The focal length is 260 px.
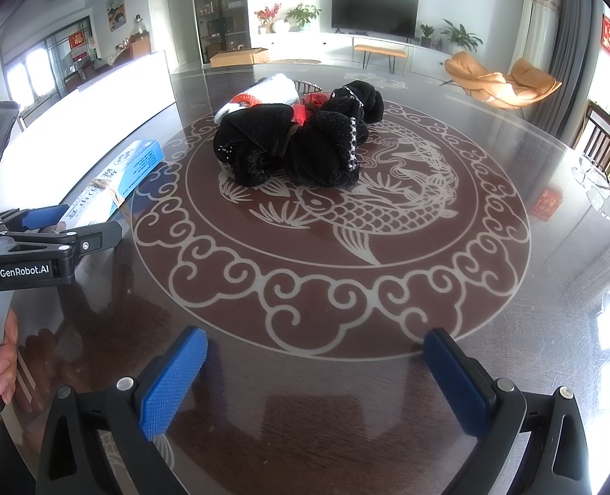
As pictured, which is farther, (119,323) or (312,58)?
(312,58)

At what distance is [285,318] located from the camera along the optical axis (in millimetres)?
123

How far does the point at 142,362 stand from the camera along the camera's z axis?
107 mm

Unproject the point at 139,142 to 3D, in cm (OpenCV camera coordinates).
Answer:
(-16.4, -10.4, 20.1)

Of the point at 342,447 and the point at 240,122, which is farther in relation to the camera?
the point at 240,122

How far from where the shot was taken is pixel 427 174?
0.194m

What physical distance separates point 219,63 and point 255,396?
3.148 meters

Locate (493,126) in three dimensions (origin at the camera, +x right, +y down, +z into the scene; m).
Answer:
(0.293, -0.193, 0.290)

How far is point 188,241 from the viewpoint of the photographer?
6.12 inches

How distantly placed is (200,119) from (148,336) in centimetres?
27.2

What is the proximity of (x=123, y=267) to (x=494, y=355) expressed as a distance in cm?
23.4

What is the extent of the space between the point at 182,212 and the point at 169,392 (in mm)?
134

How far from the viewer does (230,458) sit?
80 mm

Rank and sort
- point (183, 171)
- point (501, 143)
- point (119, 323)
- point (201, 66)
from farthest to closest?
point (201, 66) > point (501, 143) > point (183, 171) > point (119, 323)

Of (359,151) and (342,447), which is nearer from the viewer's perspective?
(342,447)

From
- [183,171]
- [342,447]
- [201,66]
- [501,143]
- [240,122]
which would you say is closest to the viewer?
[342,447]

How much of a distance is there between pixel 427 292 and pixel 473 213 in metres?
0.089

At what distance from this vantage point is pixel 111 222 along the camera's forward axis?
143mm

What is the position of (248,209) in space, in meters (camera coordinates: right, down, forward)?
(-0.039, -0.026, 0.170)

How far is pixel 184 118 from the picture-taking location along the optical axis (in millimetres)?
291

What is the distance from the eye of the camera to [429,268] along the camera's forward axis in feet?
0.453

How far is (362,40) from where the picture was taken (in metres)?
1.935

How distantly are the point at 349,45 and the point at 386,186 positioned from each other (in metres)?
2.794
